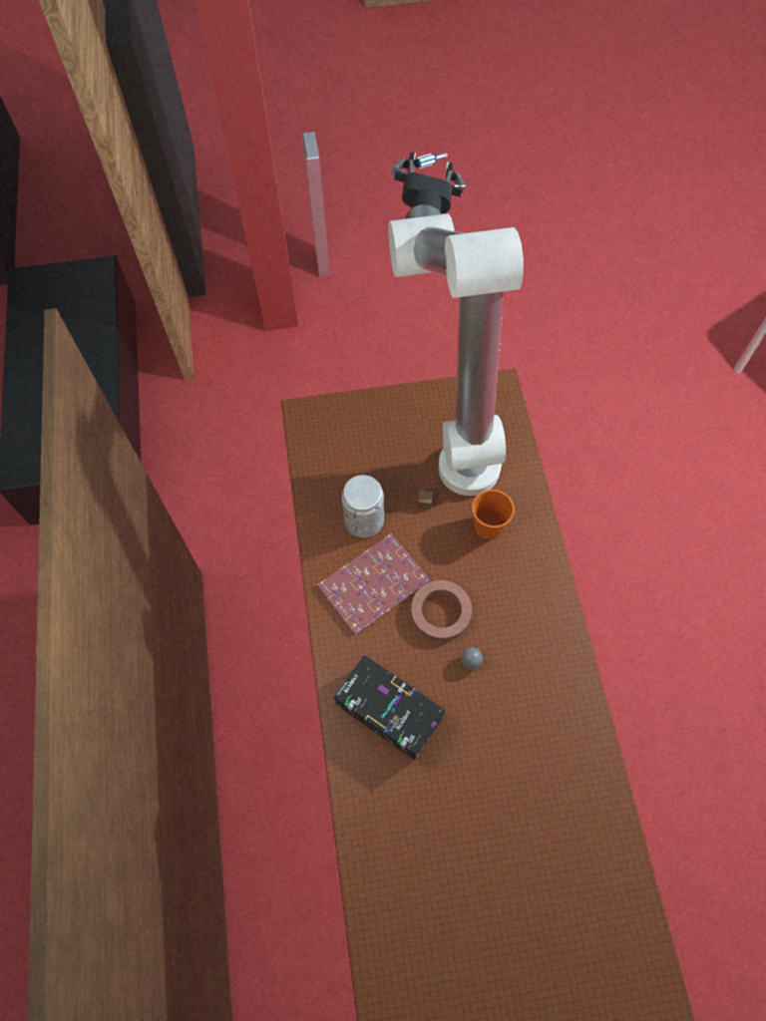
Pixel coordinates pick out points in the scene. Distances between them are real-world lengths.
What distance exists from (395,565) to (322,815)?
101.3 centimetres

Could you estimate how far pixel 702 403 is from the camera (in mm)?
2879

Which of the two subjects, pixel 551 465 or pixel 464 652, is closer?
pixel 464 652

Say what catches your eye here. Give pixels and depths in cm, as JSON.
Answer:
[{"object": "ball", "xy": [472, 658], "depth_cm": 152.1}, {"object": "book", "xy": [373, 583], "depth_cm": 161.5}]

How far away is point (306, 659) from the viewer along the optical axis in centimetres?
249.8

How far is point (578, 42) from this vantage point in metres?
3.70

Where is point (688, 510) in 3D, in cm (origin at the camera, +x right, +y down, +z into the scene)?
(98.4, 0.2, 270.1)

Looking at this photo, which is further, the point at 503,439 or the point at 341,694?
the point at 503,439

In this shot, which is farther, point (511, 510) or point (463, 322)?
point (511, 510)

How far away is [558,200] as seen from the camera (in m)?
3.29

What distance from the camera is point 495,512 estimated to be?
1.68 meters

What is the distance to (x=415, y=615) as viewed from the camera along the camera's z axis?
1.57 meters

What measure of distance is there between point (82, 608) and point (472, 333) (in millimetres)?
785

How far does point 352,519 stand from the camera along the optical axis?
160.1cm

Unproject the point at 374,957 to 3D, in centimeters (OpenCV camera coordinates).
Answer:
(-1.4, 71.8, 134.8)

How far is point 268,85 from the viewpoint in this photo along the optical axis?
3594 mm

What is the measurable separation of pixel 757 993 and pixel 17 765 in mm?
2054

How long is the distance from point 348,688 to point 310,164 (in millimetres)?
1851
